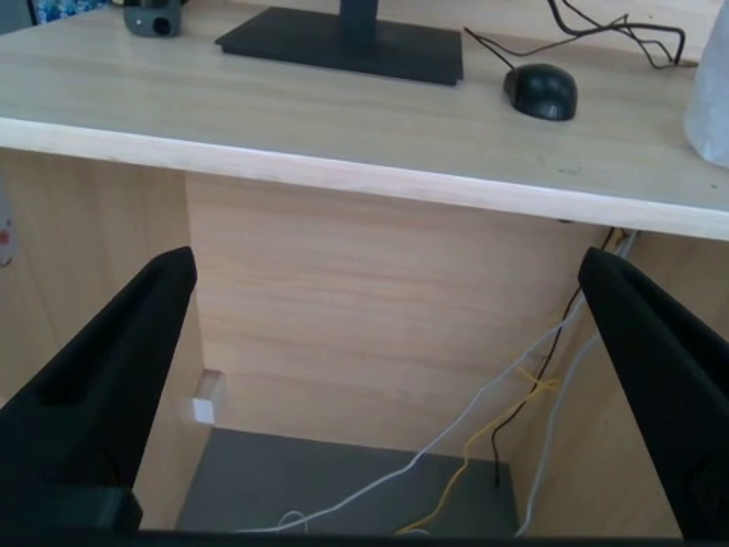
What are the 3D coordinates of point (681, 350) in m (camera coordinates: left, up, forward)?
(-0.060, -0.015, 0.094)

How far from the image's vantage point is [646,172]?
1.072ft

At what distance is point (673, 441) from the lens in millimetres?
93

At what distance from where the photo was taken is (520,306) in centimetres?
90.7

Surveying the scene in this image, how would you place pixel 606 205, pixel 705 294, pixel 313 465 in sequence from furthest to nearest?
pixel 313 465
pixel 705 294
pixel 606 205

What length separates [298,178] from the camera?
288mm

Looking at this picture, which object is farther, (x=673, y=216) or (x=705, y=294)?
(x=705, y=294)

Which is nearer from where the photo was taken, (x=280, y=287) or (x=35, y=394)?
(x=35, y=394)

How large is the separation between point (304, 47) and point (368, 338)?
620 mm

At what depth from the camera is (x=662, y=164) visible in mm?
343

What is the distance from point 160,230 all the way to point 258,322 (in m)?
0.308

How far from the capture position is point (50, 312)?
541mm

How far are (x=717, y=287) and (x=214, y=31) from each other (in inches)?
25.63

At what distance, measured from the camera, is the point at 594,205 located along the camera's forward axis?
0.946 ft

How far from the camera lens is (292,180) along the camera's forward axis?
0.944 feet

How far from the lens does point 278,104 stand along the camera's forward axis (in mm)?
352

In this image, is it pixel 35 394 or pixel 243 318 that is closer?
pixel 35 394

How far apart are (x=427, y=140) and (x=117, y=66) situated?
257 mm

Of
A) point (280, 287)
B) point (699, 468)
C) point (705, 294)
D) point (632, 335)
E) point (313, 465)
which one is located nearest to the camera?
point (699, 468)

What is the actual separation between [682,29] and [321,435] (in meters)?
1.025

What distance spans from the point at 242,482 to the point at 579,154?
1.009m

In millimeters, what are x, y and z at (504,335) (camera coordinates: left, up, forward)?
(-264, -119, 949)

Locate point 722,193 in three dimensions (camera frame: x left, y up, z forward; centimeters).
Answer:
(-22.1, 4.9, 31.2)
